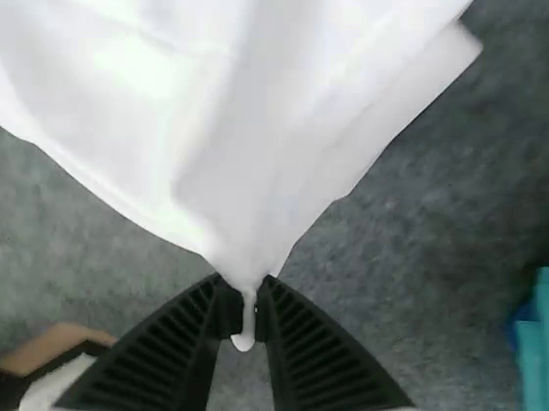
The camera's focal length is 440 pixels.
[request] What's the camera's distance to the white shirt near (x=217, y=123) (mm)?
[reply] ~171 millimeters
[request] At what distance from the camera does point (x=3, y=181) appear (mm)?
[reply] ~207 millimeters
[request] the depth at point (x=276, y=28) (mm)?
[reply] ~159 millimeters
